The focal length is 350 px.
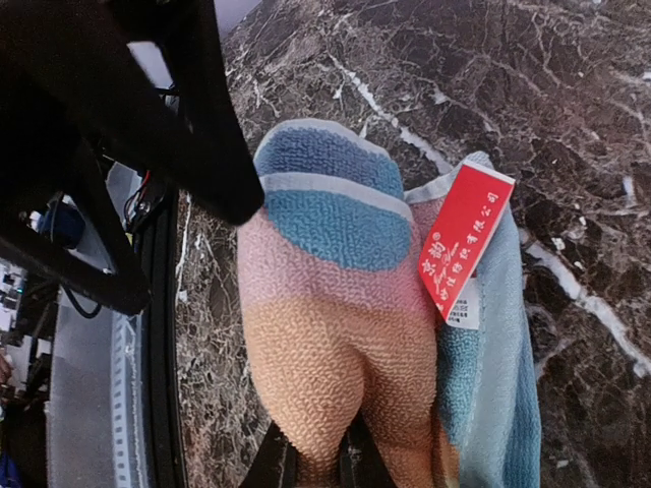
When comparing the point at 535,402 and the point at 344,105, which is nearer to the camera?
the point at 535,402

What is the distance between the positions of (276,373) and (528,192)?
103 mm

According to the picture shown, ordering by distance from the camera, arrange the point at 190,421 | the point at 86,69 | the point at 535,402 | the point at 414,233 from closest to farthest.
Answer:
the point at 86,69 → the point at 535,402 → the point at 414,233 → the point at 190,421

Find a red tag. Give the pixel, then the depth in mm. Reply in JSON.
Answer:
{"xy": [463, 229], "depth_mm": 83}

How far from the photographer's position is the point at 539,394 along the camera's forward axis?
85 millimetres

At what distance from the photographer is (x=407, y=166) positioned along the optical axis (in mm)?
147

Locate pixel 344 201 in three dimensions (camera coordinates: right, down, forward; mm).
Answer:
(8, -11, 92)

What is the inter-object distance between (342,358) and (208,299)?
15.7cm

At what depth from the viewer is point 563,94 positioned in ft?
0.350

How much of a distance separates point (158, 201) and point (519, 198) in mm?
304

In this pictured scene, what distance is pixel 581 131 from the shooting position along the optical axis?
9.9 cm

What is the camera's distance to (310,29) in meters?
0.256

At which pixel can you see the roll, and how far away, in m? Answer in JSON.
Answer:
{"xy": [336, 305], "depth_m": 0.080}

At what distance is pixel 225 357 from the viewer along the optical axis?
0.601ft

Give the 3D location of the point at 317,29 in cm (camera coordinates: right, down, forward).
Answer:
(0.2, -17.5, 24.8)

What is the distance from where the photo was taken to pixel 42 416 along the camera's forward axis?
0.522 meters

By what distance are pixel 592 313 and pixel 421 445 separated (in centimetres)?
6.5

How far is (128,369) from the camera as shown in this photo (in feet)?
0.836
